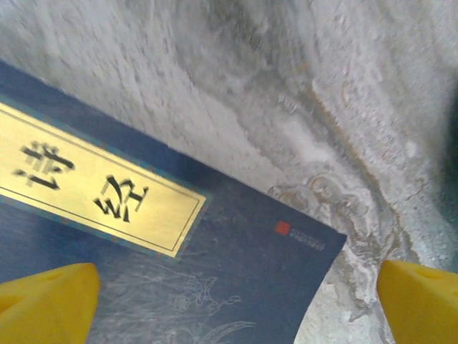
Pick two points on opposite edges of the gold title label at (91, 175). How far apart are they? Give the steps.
Actual span ≈ 3.1 cm
Opposite edges: (72, 220), (103, 149)
Span in the image = √((103 - 72)² + (220 - 149)²) = 77 px
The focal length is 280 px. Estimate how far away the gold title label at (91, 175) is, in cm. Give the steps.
Distance from the camera = focal length · actual span / span in the image = 280 · 3.1 / 77 = 11.3 cm
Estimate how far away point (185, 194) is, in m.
0.121
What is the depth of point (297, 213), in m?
0.137
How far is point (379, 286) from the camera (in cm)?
9.3
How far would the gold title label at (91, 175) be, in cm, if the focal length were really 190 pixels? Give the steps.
Distance from the camera = focal length · actual span / span in the image = 190 · 3.1 / 77 = 7.6 cm
